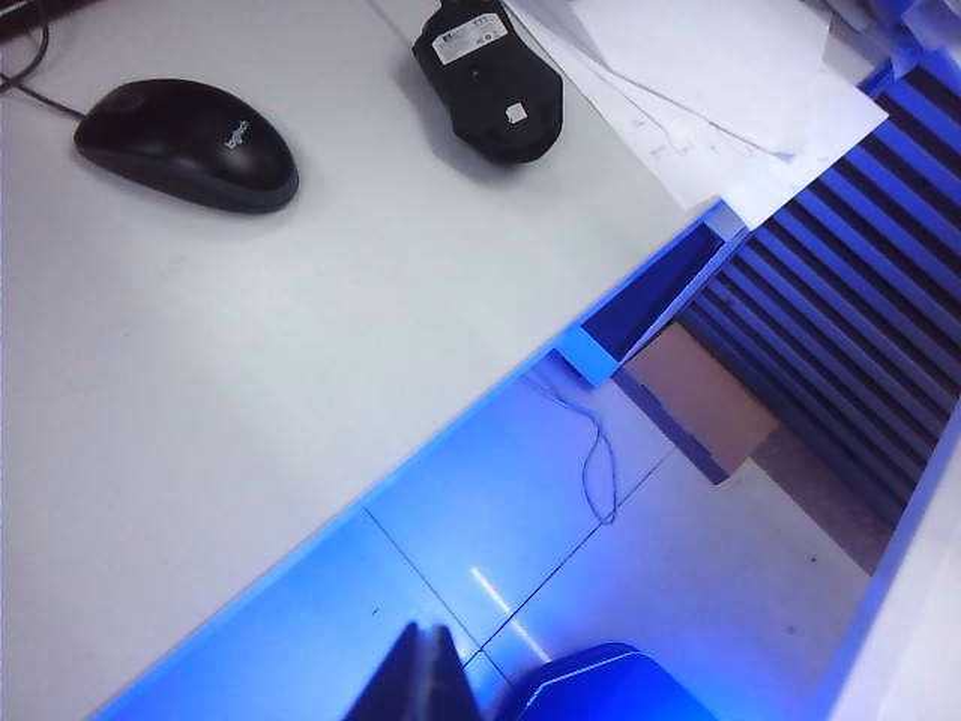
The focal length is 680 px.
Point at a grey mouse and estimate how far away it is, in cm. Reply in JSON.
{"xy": [188, 138], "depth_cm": 33.6}
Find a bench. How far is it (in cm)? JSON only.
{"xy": [272, 436], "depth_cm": 31.4}
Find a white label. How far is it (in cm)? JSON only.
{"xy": [473, 27], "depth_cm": 40.8}
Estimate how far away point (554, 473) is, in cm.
116.3
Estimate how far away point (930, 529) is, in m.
0.39
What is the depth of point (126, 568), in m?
0.28
